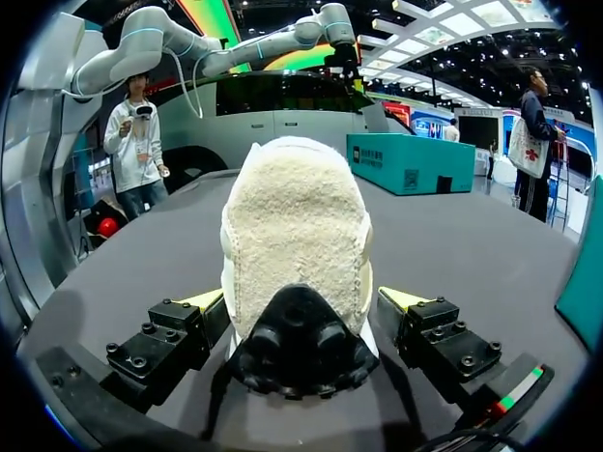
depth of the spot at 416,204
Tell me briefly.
The depth of the spot at 416,204 is 1.2 feet.
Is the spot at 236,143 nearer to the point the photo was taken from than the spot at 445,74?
Yes
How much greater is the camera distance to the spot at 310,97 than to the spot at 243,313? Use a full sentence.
The depth offset of the spot at 310,97 relative to the spot at 243,313 is 7.1 feet.
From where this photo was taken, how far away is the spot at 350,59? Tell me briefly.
The depth of the spot at 350,59 is 1.6 feet.
